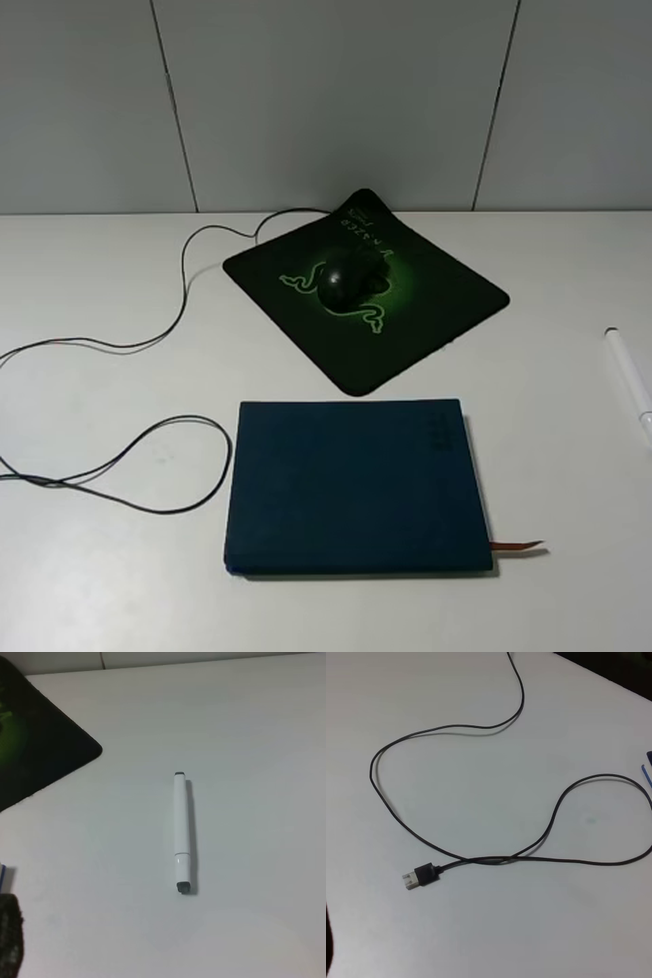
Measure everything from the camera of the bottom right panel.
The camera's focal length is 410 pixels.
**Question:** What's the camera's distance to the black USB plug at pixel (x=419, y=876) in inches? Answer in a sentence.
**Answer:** The black USB plug at pixel (x=419, y=876) lies at roughly 14.0in from the camera.

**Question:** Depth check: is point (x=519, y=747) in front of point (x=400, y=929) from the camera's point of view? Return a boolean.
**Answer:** false

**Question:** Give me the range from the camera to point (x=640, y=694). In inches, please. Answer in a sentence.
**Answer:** In camera coordinates, point (x=640, y=694) has a depth of 19.8in.

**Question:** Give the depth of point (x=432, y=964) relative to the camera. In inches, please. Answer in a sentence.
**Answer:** The estimated depth of point (x=432, y=964) from the camera is 12.6in.

